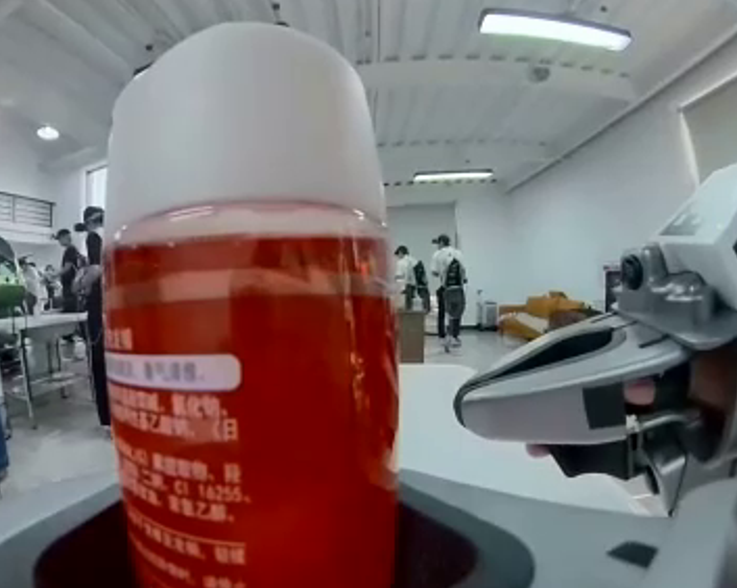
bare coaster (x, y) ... Not in this picture.
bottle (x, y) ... x=255, y=411
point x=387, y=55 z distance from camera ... 2.47 m.
